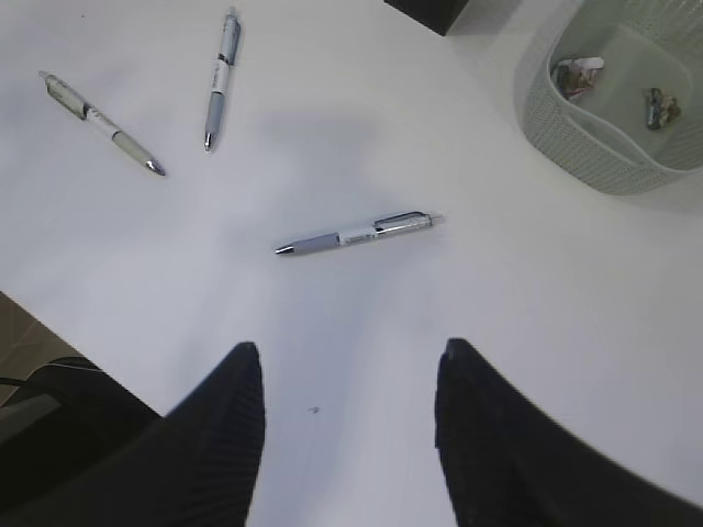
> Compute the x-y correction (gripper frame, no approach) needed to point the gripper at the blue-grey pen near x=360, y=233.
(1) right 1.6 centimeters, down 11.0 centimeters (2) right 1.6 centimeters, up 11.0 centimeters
1
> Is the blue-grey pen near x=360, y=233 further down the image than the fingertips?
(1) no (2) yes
1
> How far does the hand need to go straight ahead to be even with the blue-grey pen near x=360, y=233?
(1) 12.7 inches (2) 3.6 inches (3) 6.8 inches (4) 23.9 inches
1
